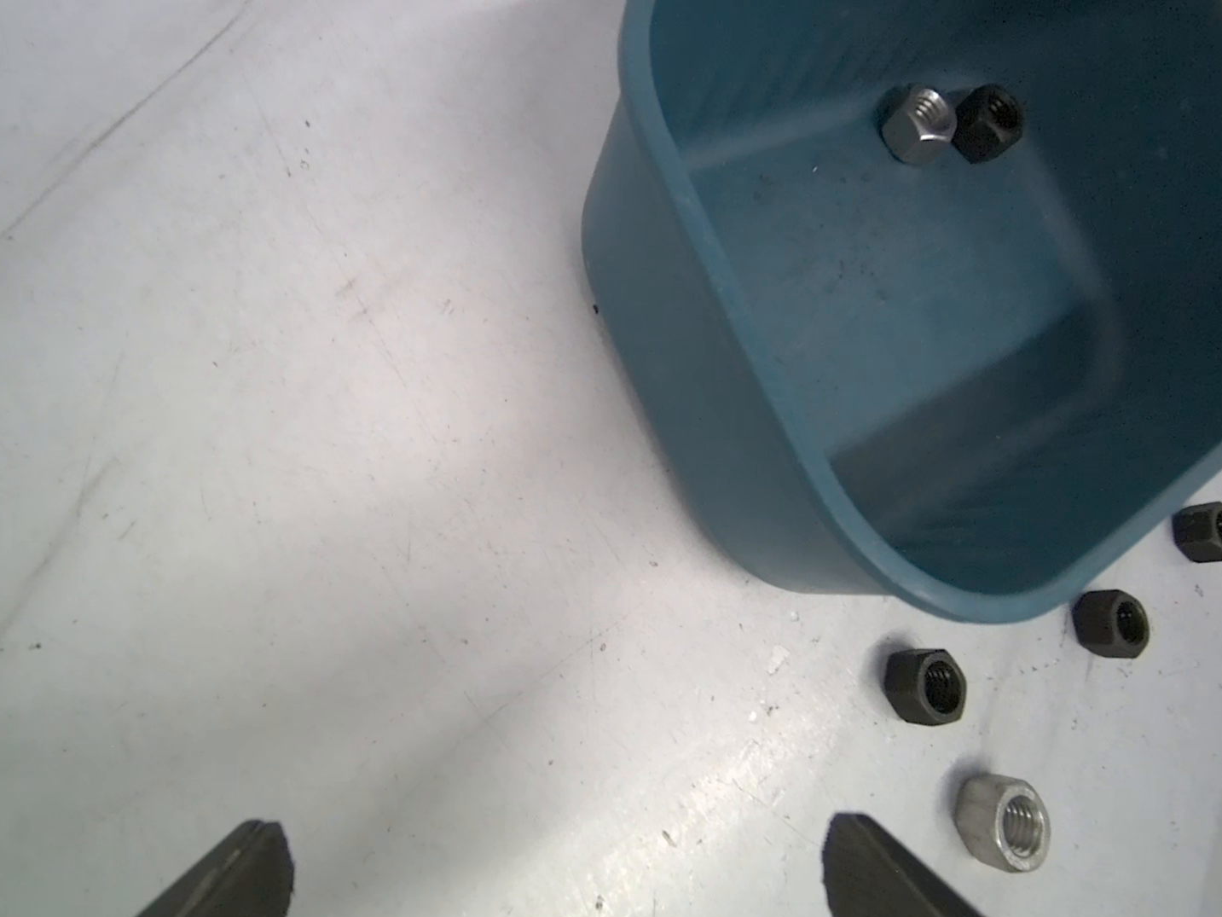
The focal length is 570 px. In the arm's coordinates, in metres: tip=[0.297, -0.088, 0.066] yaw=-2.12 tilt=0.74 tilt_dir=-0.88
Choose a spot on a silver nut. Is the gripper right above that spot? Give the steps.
Silver nut: pixel (1003, 822)
Going straight down, the gripper lands at: (470, 771)
Gap right in the image ≈ 0.173 m
Gap up in the image ≈ -0.023 m
Image right, in the arm's axes = (cos(yaw), sin(yaw)) = (cos(-2.12), sin(-2.12)) = (-0.522, -0.853)
Image up, in the arm's axes = (-sin(yaw), cos(yaw)) = (0.853, -0.522)
Move = gap right · image right + gap up · image up = 0.173 · (-0.522, -0.853) + (-0.023) · (0.853, -0.522) = (-0.110, -0.136) m
Goal = tip + move = (0.297, -0.088) + (-0.110, -0.136) = (0.187, -0.224) m
Distance to move = √((-0.110)² + (-0.136)²) = 0.175 m
Lined up (within 0.02 m)? 0.175 ≥ 0.02, so no
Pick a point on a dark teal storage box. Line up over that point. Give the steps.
Dark teal storage box: pixel (952, 364)
Going straight down, the gripper lands at: (470, 771)
Gap right in the image ≈ 0.177 m
Gap up in the image ≈ 0.126 m
Image right, in the arm's axes = (cos(yaw), sin(yaw)) = (cos(-2.12), sin(-2.12)) = (-0.522, -0.853)
Image up, in the arm's axes = (-sin(yaw), cos(yaw)) = (0.853, -0.522)
Move = gap right · image right + gap up · image up = 0.177 · (-0.522, -0.853) + 0.126 · (0.853, -0.522) = (0.015, -0.217) m
Goal = tip + move = (0.297, -0.088) + (0.015, -0.217) = (0.312, -0.305) m
Distance to move = √(0.015² + (-0.217)²) = 0.218 m
Lined up already (within 0.02 m)? 0.218 ≥ 0.02, so no
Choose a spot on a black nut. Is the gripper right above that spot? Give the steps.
Black nut: pixel (1111, 620)
Going straight down, the gripper lands at: (470, 771)
Gap right in the image ≈ 0.230 m
Gap up in the image ≈ 0.038 m
Image right, in the arm's axes = (cos(yaw), sin(yaw)) = (cos(-2.12), sin(-2.12)) = (-0.522, -0.853)
Image up, in the arm's axes = (-sin(yaw), cos(yaw)) = (0.853, -0.522)
Move = gap right · image right + gap up · image up = 0.230 · (-0.522, -0.853) + 0.038 · (0.853, -0.522) = (-0.088, -0.216) m
Goal = tip + move = (0.297, -0.088) + (-0.088, -0.216) = (0.209, -0.304) m
Distance to move = √((-0.088)² + (-0.216)²) = 0.233 m
Lined up (within 0.02 m)? 0.233 ≥ 0.02, so no
